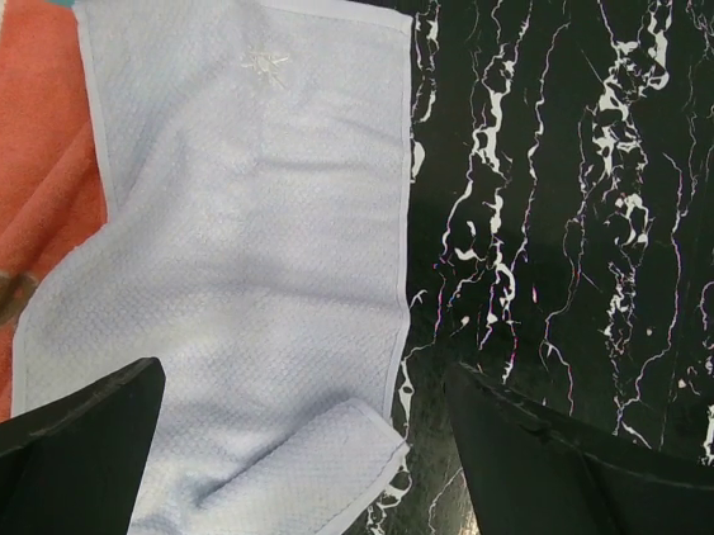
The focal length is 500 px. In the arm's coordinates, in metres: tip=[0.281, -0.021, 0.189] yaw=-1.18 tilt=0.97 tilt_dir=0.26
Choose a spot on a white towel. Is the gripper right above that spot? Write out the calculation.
White towel: pixel (245, 263)
Where the gripper would land: (256, 363)
Gap right in the image ≈ -0.009 m
Gap up in the image ≈ 0.067 m
Image right, in the arm's axes = (cos(yaw), sin(yaw)) = (cos(-1.18), sin(-1.18)) = (0.381, -0.925)
Image up, in the arm's axes = (-sin(yaw), cos(yaw)) = (0.925, 0.381)
Move = gap right · image right + gap up · image up = -0.009 · (0.381, -0.925) + 0.067 · (0.925, 0.381) = (0.059, 0.034) m
Target = tip + move = (0.281, -0.021) + (0.059, 0.034) = (0.340, 0.013) m
Distance to move = √(0.059² + 0.034²) = 0.068 m
Lined up (within 0.02 m)? 0.068 ≥ 0.02, so no
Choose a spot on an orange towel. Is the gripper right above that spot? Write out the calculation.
Orange towel: pixel (24, 202)
Where the gripper would land: (256, 363)
Gap right in the image ≈ -0.147 m
Gap up in the image ≈ 0.098 m
Image right, in the arm's axes = (cos(yaw), sin(yaw)) = (cos(-1.18), sin(-1.18)) = (0.381, -0.925)
Image up, in the arm's axes = (-sin(yaw), cos(yaw)) = (0.925, 0.381)
Move = gap right · image right + gap up · image up = -0.147 · (0.381, -0.925) + 0.098 · (0.925, 0.381) = (0.035, 0.173) m
Target = tip + move = (0.281, -0.021) + (0.035, 0.173) = (0.316, 0.152) m
Distance to move = √(0.035² + 0.173²) = 0.177 m
Lined up (within 0.02 m)? 0.177 ≥ 0.02, so no
